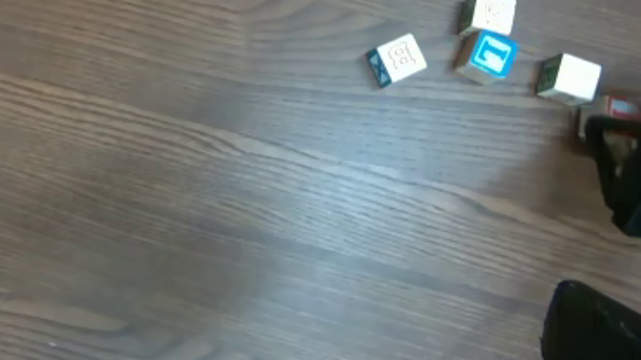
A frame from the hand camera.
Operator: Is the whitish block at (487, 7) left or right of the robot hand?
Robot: right
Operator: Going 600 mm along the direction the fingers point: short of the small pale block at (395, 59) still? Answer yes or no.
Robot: no
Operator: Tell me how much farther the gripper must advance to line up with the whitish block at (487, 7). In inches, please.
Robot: 14.0 in
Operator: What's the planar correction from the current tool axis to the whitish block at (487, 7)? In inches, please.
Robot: 7.5 in right; 1.8 in down
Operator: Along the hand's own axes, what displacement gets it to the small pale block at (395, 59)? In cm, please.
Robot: 11.7 cm right; 7.9 cm down; 33.2 cm forward
